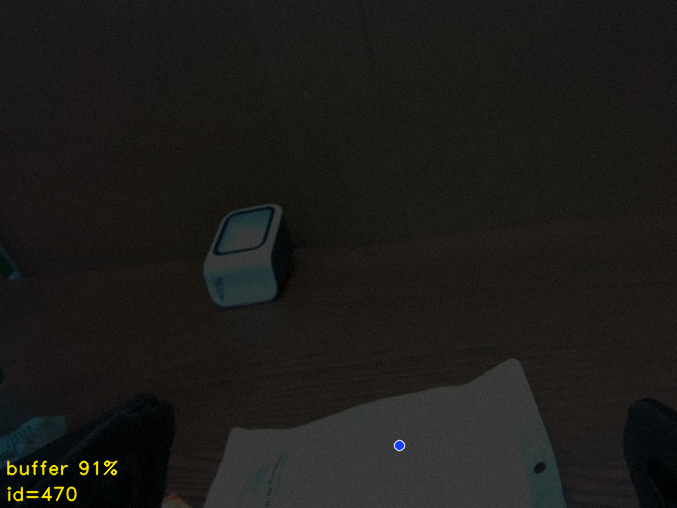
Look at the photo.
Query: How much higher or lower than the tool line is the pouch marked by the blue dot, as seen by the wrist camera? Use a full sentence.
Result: To bring the jaws onto the pouch marked by the blue dot vertically in the wrist view, the gripper should travel 0.159 meters down.
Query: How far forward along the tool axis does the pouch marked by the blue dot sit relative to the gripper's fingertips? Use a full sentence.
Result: Along where the gripper points, the separation between its tips and the pouch marked by the blue dot is 0.139 meters.
